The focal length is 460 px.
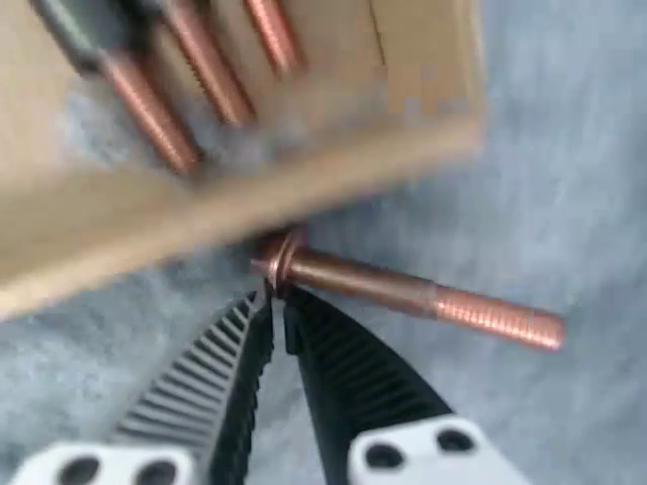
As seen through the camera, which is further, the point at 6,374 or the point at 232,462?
the point at 6,374

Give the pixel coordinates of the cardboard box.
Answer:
(254, 197)

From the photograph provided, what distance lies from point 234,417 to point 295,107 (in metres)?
0.084

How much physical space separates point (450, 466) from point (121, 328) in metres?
0.101

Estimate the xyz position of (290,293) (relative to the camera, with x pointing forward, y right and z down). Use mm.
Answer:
(124, -9, 13)

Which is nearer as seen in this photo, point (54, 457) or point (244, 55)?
point (54, 457)

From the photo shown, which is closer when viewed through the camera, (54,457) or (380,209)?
(54,457)

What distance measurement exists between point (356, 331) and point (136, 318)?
0.067 m

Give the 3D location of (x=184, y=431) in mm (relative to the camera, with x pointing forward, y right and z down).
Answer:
(81, -24, 33)

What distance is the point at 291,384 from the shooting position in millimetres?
161

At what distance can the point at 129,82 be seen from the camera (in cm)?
10.9

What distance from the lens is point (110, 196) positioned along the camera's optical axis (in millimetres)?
124

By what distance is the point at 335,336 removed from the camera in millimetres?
107

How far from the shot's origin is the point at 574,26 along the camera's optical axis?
14.9 cm

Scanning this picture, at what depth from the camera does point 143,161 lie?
0.406 ft

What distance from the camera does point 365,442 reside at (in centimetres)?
7.4

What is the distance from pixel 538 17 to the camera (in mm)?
146

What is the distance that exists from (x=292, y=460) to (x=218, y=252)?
9.1cm
